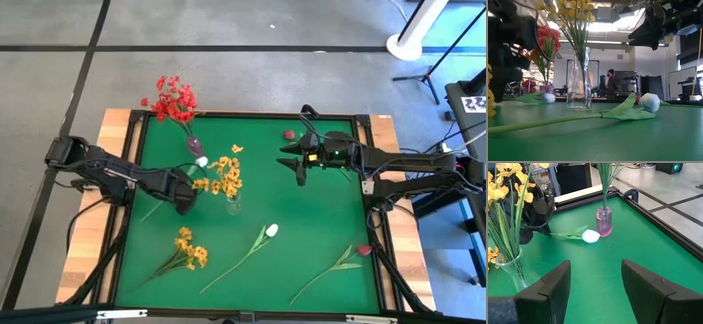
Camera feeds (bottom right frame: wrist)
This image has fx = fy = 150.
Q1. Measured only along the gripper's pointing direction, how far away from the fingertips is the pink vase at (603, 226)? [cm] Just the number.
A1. 33.4

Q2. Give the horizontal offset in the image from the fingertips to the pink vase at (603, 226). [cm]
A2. 5.9 to the right

